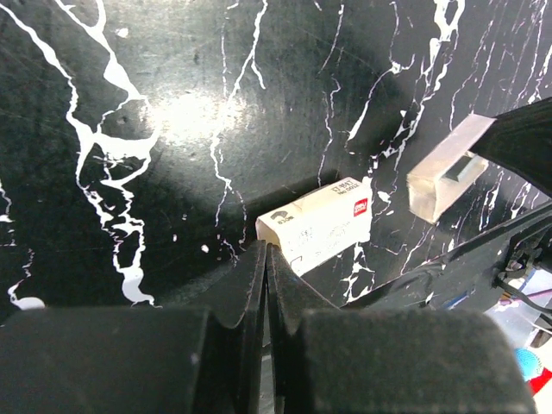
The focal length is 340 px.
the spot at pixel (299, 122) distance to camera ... 14.1cm
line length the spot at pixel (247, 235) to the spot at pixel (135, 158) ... 6.0cm
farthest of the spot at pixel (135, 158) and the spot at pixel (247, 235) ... the spot at pixel (247, 235)
